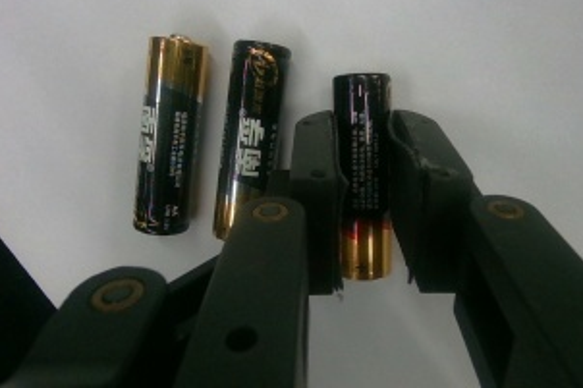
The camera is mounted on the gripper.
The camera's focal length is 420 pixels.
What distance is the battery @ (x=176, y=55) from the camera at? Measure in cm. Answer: 10.1 centimetres
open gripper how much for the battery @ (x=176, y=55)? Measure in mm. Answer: 14 millimetres
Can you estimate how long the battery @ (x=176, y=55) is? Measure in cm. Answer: 4.9 centimetres
